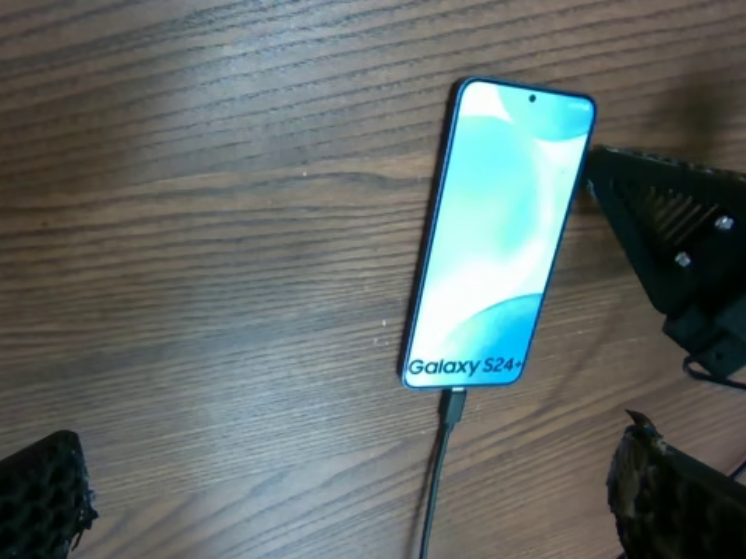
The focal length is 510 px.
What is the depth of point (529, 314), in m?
0.273
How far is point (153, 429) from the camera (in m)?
0.246
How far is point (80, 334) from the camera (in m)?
0.219
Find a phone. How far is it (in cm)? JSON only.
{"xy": [513, 149], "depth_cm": 23.6}
